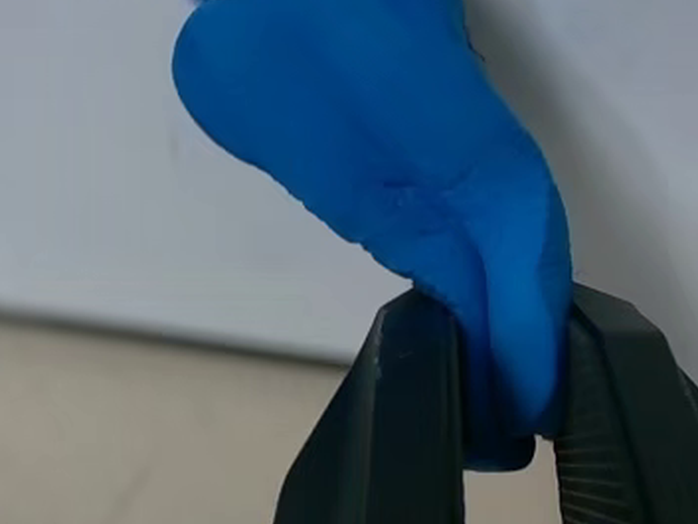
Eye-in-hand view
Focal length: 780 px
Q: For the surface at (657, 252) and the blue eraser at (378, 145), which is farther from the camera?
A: The surface at (657, 252).
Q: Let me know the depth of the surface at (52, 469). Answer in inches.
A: 7in.
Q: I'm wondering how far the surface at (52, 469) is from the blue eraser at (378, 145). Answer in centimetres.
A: 12cm.
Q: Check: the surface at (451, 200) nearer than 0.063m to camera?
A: No.
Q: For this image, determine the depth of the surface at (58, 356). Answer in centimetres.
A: 18cm.
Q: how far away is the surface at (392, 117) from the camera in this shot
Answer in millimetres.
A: 95mm.
